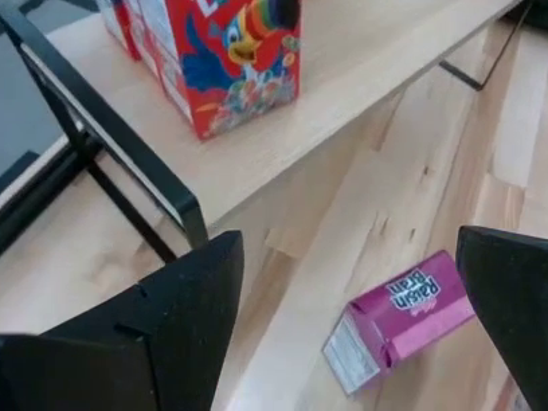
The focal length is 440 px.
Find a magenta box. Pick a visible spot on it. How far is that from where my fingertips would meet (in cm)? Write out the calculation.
Where the fingertips would meet: pixel (349, 248), depth ≈ 11.0 cm
Magenta box: pixel (398, 321), depth ≈ 23.9 cm
Ahead = object depth − fingertip depth = 23.9 − 11.0 = 12.9 cm
Right of the fingertips ≈ 3.9 cm
Down from the fingertips ≈ 6.3 cm
Distance = √(ahead² + right² + down²) = √(12.9² + 3.9² + 6.3²) = 14.9 cm
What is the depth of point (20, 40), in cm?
26.4
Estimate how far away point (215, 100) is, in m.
0.246
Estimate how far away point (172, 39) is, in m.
0.205
